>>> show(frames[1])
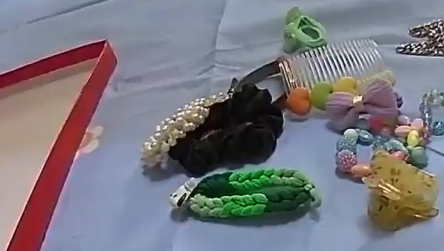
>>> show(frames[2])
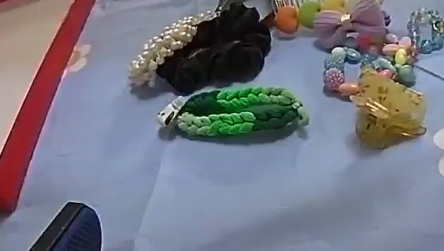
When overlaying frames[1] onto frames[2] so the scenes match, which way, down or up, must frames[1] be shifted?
Up
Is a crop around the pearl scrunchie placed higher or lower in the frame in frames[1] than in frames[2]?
Lower
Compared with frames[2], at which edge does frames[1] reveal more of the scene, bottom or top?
Top
